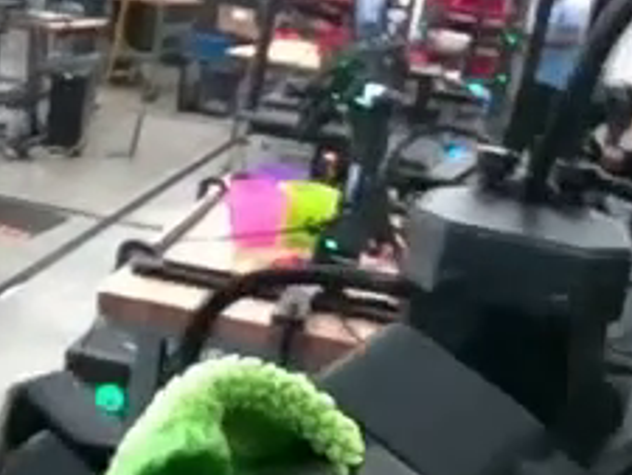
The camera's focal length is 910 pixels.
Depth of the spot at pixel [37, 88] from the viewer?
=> About 564 centimetres
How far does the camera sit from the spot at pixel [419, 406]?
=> About 19 centimetres
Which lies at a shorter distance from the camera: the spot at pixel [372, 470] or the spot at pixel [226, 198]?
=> The spot at pixel [372, 470]
